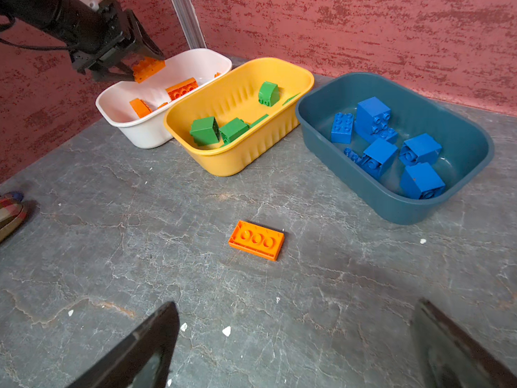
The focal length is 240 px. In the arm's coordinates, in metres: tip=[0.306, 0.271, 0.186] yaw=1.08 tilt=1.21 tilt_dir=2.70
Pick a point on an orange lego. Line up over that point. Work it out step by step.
Orange lego: at (261, 241)
Spot straight below the gripper: (313, 369)
Gap right in the image ≈ -0.055 m
Gap up in the image ≈ 0.119 m
Image right, in the arm's axes = (cos(yaw), sin(yaw)) = (cos(1.08), sin(1.08)) = (0.471, 0.882)
Image up, in the arm's axes = (-sin(yaw), cos(yaw)) = (-0.882, 0.471)
Move = gap right · image right + gap up · image up = -0.055 · (0.471, 0.882) + 0.119 · (-0.882, 0.471) = (-0.131, 0.008) m
Goal = tip + move = (0.306, 0.271) + (-0.131, 0.008) = (0.175, 0.279) m
Length of the move = √((-0.131)² + 0.008²) = 0.131 m
Lined up before moving (within 0.02 m)? 0.131 ≥ 0.02, so no
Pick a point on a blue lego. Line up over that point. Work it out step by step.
Blue lego: at (421, 182)
Spot straight below the gripper: (313, 369)
Gap right in the image ≈ 0.148 m
Gap up in the image ≈ 0.167 m
Image right, in the arm's axes = (cos(yaw), sin(yaw)) = (cos(1.08), sin(1.08)) = (0.471, 0.882)
Image up, in the arm's axes = (-sin(yaw), cos(yaw)) = (-0.882, 0.471)
Move = gap right · image right + gap up · image up = 0.148 · (0.471, 0.882) + 0.167 · (-0.882, 0.471) = (-0.078, 0.209) m
Goal = tip + move = (0.306, 0.271) + (-0.078, 0.209) = (0.228, 0.480) m
Length of the move = √((-0.078)² + 0.209²) = 0.223 m
Lined up before moving (within 0.02 m)? 0.223 ≥ 0.02, so no
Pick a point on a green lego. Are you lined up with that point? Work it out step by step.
Green lego: at (268, 94)
Spot straight below the gripper: (313, 369)
Gap right in the image ≈ -0.057 m
Gap up in the image ≈ 0.403 m
Image right, in the arm's axes = (cos(yaw), sin(yaw)) = (cos(1.08), sin(1.08)) = (0.471, 0.882)
Image up, in the arm's axes = (-sin(yaw), cos(yaw)) = (-0.882, 0.471)
Move = gap right · image right + gap up · image up = -0.057 · (0.471, 0.882) + 0.403 · (-0.882, 0.471) = (-0.382, 0.140) m
Goal = tip + move = (0.306, 0.271) + (-0.382, 0.140) = (-0.076, 0.411) m
Length of the move = √((-0.382)² + 0.140²) = 0.407 m
Lined up (within 0.02 m)? 0.407 ≥ 0.02, so no
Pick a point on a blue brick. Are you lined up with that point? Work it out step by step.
Blue brick: at (341, 129)
Spot straight below the gripper: (313, 369)
Gap right in the image ≈ 0.068 m
Gap up in the image ≈ 0.290 m
Image right, in the arm's axes = (cos(yaw), sin(yaw)) = (cos(1.08), sin(1.08)) = (0.471, 0.882)
Image up, in the arm's axes = (-sin(yaw), cos(yaw)) = (-0.882, 0.471)
Move = gap right · image right + gap up · image up = 0.068 · (0.471, 0.882) + 0.290 · (-0.882, 0.471) = (-0.224, 0.197) m
Goal = tip + move = (0.306, 0.271) + (-0.224, 0.197) = (0.082, 0.468) m
Length of the move = √((-0.224)² + 0.197²) = 0.298 m
Lined up (within 0.02 m)? 0.298 ≥ 0.02, so no
